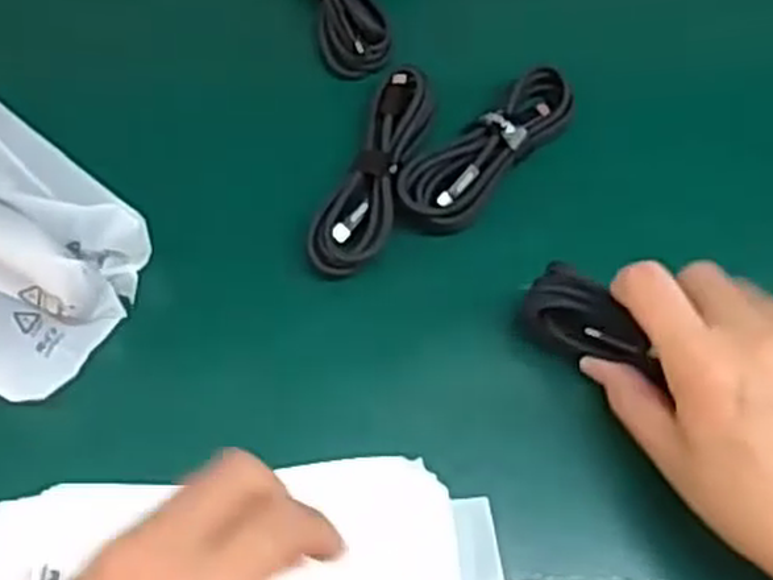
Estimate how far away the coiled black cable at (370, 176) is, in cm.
45.0
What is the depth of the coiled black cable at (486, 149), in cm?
45.8
